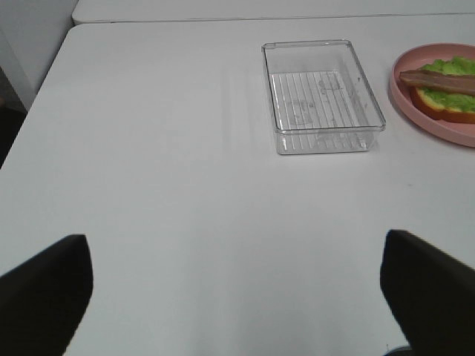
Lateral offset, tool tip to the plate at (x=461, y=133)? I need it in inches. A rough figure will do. 11 inches to the right.
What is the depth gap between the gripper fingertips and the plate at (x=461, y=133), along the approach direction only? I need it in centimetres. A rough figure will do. 33 centimetres.
